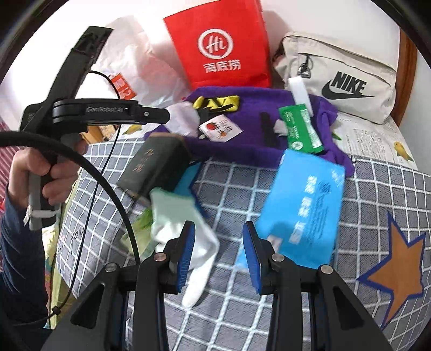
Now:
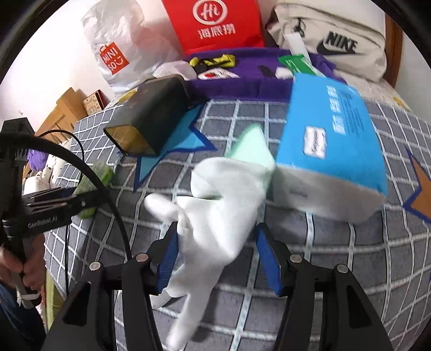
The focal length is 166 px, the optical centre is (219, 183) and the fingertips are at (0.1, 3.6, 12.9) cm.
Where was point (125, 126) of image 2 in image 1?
[134, 192]
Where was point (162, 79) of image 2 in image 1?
[165, 135]
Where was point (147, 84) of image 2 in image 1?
[152, 139]
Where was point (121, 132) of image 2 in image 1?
[131, 192]
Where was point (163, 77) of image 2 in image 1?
[167, 130]
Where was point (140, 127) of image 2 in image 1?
[146, 192]
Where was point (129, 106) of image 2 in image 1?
[137, 168]
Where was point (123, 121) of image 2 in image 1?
[132, 185]
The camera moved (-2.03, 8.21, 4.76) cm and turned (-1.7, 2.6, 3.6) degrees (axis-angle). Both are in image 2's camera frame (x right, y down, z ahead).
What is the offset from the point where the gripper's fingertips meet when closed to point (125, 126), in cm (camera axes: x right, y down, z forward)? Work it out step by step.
In image 1: (134, 192)
Lens distortion: too large to triangulate
Depth ≈ 16.4 cm
Right of the camera ≈ -10.9 cm
Down from the camera ≈ -6.7 cm
Offset = (right, down, depth) - fingertips = (-10.9, -6.7, 16.4) - (0.1, 3.6, 12.9) = (-11.0, -10.3, 3.5) cm
Would closing now pinch that exact spot? no
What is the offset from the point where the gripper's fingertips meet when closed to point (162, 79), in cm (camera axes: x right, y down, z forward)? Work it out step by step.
In image 1: (165, 135)
Lens distortion: too large to triangulate
Depth ≈ 20.9 cm
Right of the camera ≈ -8.7 cm
Down from the camera ≈ -16.1 cm
Offset = (right, down, depth) - fingertips = (-8.7, -16.1, 20.9) - (0.1, 3.6, 12.9) = (-8.8, -19.7, 8.0) cm
Would closing now pinch that exact spot? no
